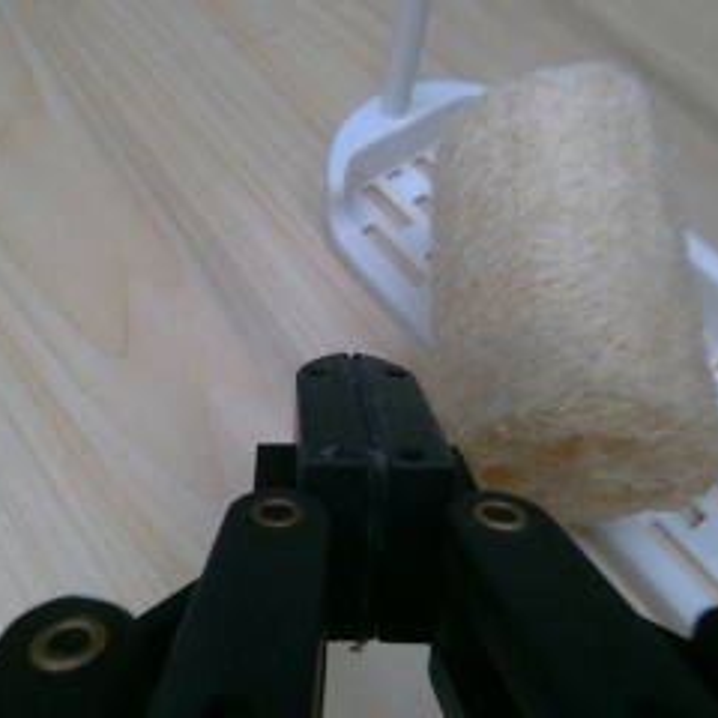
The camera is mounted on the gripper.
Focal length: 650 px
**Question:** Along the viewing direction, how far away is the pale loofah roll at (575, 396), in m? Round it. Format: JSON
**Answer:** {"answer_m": 0.10}

